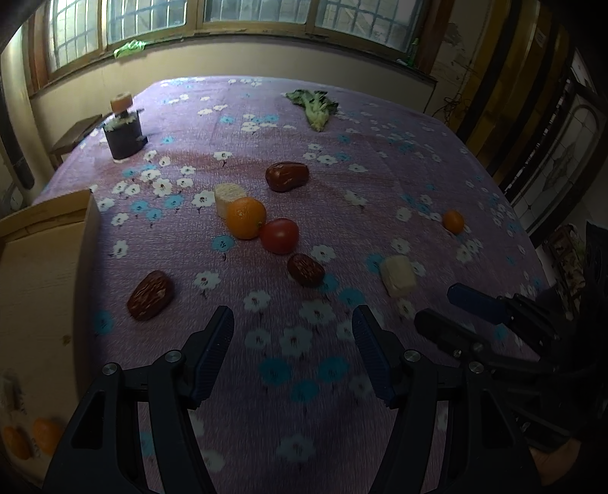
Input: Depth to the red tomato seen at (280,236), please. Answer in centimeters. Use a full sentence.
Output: The distance from the camera to the red tomato seen at (280,236) is 18.9 cm.
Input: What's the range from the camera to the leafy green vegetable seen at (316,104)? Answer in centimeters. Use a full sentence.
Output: The range from the camera to the leafy green vegetable seen at (316,104) is 36.9 cm.
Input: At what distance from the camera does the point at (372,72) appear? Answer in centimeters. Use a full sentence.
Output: The camera sees the point at (372,72) at a depth of 94.8 cm.
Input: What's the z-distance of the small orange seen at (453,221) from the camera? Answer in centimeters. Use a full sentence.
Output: The z-distance from the camera to the small orange seen at (453,221) is 24.8 cm.
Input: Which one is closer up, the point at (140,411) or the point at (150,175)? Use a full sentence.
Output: The point at (140,411) and the point at (150,175) differ in depth, and the closer of them is the point at (140,411).
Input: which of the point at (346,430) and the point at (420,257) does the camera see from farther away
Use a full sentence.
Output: Of the point at (346,430) and the point at (420,257), the one with the larger depth is the point at (420,257).
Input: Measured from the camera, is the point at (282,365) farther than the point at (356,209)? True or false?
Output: false
